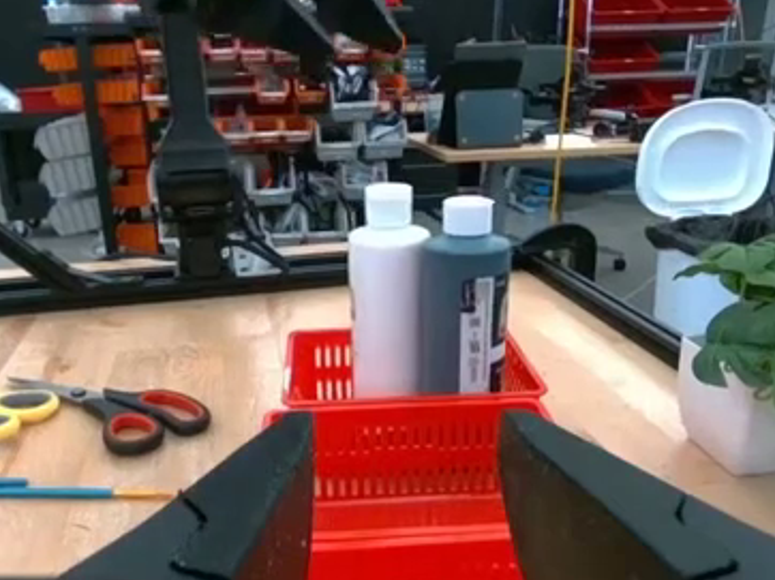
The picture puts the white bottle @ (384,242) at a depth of 15 in.
